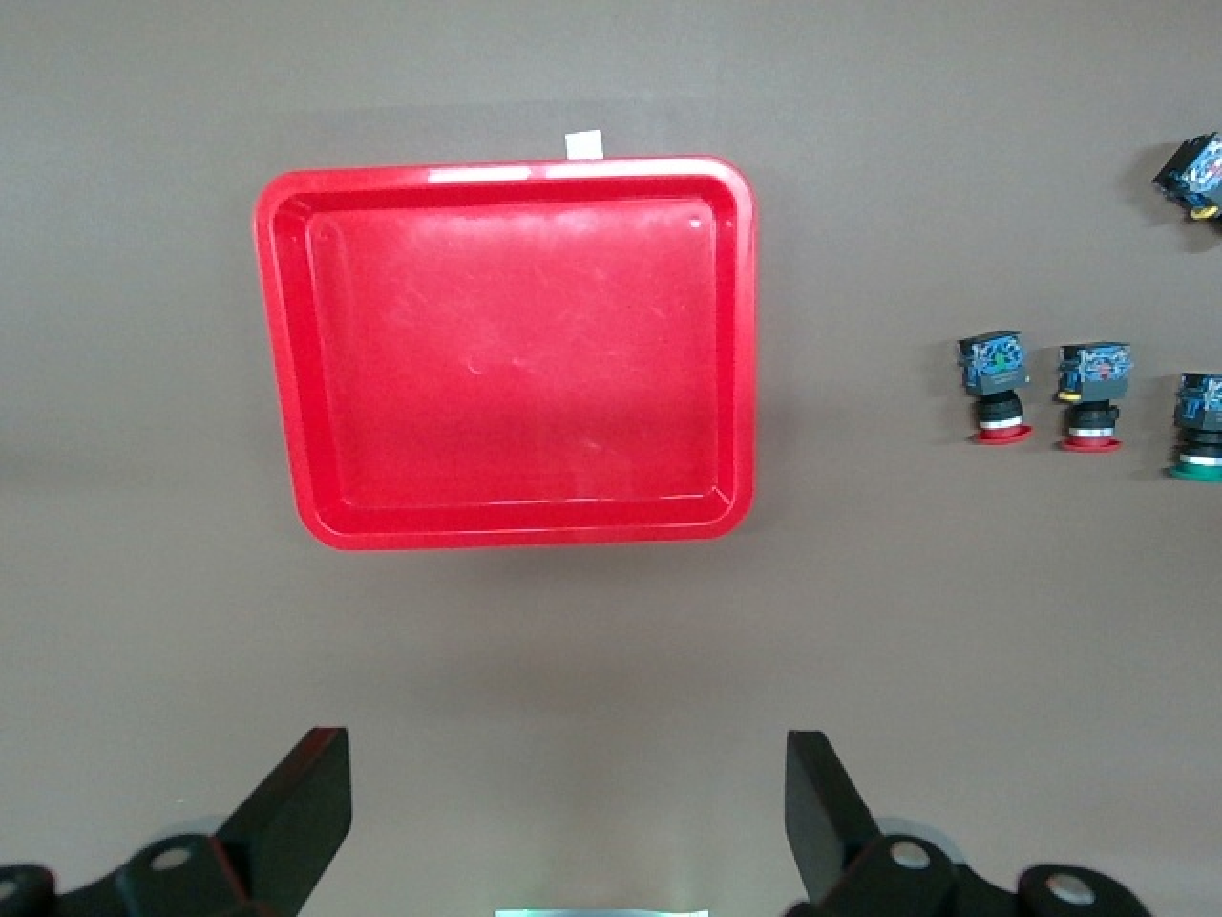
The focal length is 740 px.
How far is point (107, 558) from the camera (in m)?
0.571
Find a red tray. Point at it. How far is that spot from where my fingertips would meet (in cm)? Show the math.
Where the fingertips would meet: pixel (570, 746), depth ≈ 16.4 cm
Red tray: pixel (510, 191), depth ≈ 49.1 cm
Ahead = object depth − fingertip depth = 49.1 − 16.4 = 32.7 cm
Right of the fingertips ≈ -6.0 cm
Down from the fingertips ≈ -24.5 cm
Distance = √(ahead² + right² + down²) = √(32.7² + (-6.0)² + (-24.5)²) = 41.3 cm
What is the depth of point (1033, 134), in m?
0.498
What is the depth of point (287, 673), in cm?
59.9
